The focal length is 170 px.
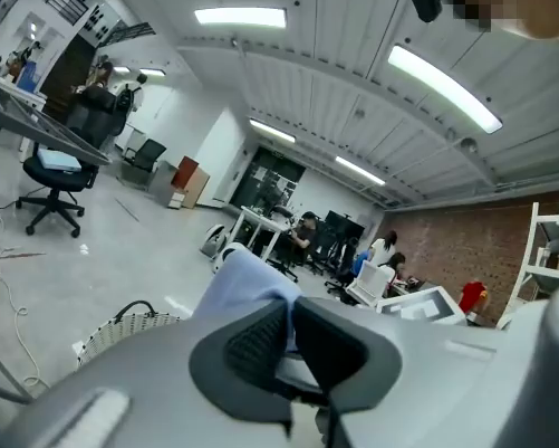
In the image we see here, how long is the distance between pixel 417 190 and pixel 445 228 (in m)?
1.414

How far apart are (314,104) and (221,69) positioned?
2.077m

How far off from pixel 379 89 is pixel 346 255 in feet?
8.996

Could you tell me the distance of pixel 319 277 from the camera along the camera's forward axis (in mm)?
3722

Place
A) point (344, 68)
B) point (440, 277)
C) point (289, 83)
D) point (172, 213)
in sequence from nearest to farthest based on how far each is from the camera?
point (344, 68)
point (440, 277)
point (289, 83)
point (172, 213)

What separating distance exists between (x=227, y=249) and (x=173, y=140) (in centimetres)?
328.2

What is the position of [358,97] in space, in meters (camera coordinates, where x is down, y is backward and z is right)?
(-1.818, -1.906, 1.127)

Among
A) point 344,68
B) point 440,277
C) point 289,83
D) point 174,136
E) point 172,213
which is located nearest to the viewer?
point 344,68

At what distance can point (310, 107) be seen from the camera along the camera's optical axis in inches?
107.22

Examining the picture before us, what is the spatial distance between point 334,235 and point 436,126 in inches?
113.53

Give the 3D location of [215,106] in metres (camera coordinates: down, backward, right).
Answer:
(-2.598, -3.167, -1.451)

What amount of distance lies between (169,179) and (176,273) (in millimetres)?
2466

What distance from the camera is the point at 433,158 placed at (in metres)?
2.053

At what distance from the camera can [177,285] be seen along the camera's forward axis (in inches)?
49.98

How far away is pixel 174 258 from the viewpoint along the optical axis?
5.239ft

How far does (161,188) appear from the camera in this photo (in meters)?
2.900

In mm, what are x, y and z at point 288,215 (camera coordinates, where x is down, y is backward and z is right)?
(-136, -2536, 133)

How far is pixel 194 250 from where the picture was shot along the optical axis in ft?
6.591

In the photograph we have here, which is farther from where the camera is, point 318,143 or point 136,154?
point 318,143

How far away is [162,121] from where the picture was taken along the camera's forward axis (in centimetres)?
334.7

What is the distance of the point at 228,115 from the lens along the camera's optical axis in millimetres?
3401

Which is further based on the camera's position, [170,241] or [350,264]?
[350,264]

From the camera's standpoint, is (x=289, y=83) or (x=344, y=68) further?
(x=289, y=83)
